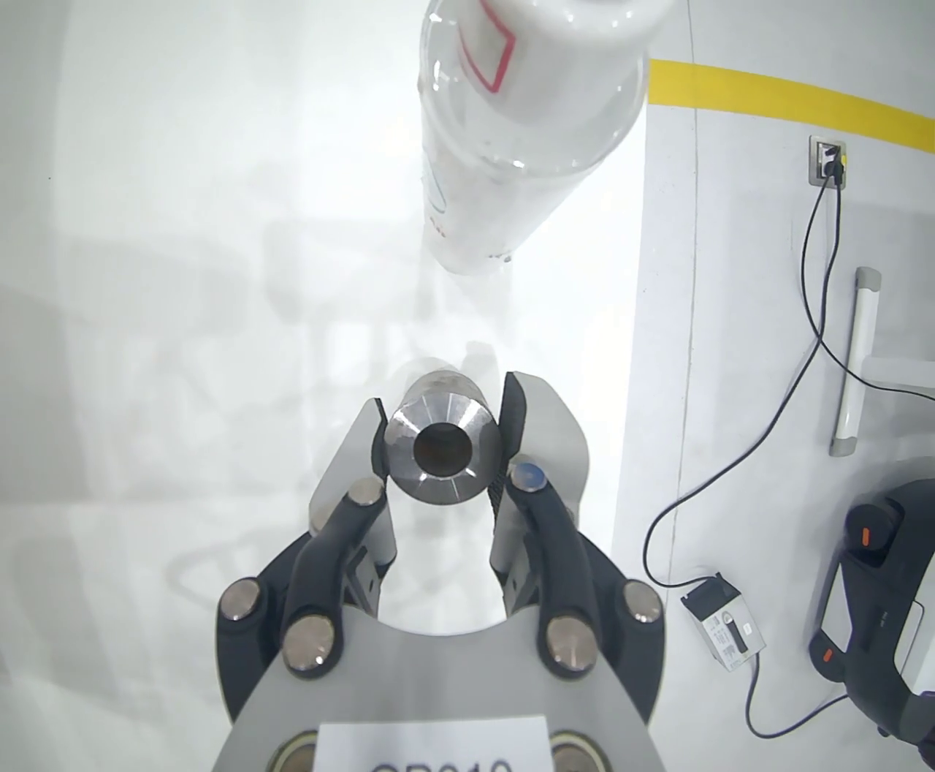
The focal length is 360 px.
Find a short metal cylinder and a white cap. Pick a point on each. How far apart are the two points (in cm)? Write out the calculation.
Short metal cylinder: at (443, 435), depth: about 10.6 cm
White cap: at (546, 63), depth: about 3.9 cm
Difference in the image plane: about 5.4 cm
Depth difference = 10.6 - 3.9 = 6.7 cm
Straight-line distance = sqrt(difference in the image plane^2 + depth difference^2) = sqrt(5.4^2 + 6.7^2) = 8.6 cm
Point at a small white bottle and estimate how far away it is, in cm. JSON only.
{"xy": [527, 89], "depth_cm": 4.3}
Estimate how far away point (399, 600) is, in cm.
18.0
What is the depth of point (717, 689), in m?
0.98
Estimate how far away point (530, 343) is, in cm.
15.7
